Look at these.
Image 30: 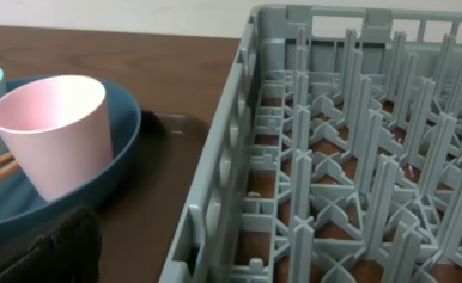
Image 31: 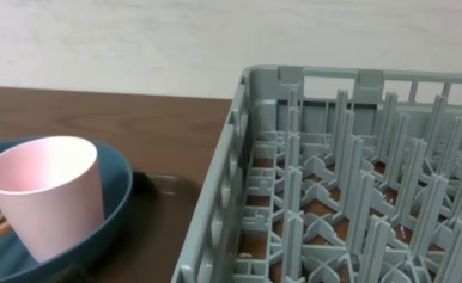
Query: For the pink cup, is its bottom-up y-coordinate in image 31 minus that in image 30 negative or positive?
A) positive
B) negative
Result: B)
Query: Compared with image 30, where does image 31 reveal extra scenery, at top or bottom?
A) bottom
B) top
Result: B)
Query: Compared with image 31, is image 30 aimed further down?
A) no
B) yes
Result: B)
